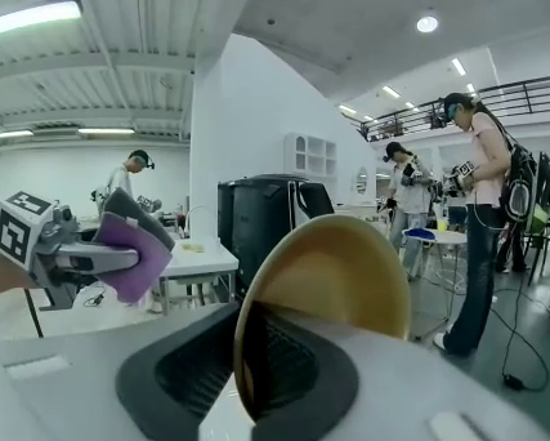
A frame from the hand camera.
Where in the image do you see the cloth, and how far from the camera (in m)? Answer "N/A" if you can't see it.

(138,258), 0.21 metres

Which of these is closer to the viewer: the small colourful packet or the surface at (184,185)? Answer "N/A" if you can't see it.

N/A

